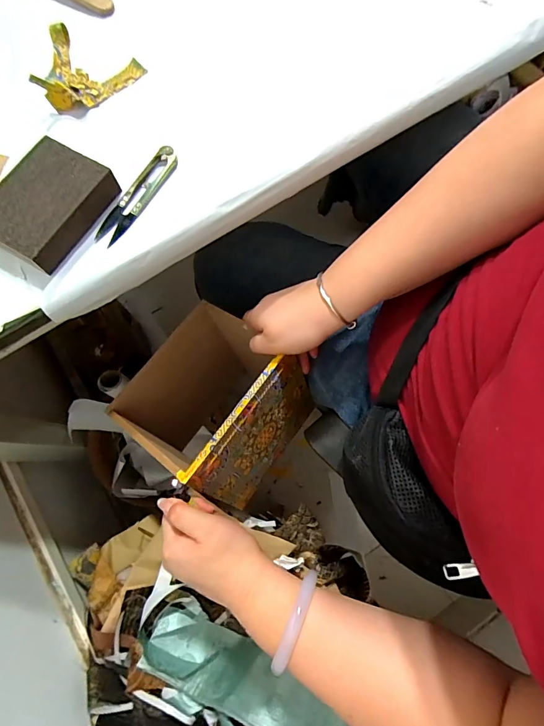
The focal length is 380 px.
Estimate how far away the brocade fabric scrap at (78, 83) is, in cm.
35.3
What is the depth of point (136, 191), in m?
0.319
